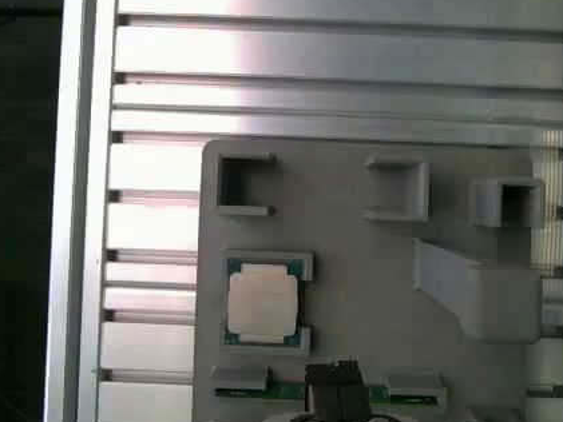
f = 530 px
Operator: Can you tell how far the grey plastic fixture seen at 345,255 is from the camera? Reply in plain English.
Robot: It's roughly 34.5 centimeters from the lens.
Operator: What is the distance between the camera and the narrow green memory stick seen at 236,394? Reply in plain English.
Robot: Maybe 32.7 centimeters.
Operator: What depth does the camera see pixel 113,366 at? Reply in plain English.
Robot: Roughly 36.1 centimeters.
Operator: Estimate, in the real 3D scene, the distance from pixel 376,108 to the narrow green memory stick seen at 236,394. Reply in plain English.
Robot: Approximately 20.1 centimeters.
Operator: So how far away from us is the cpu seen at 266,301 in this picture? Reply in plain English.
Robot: The depth is 33.4 centimeters.
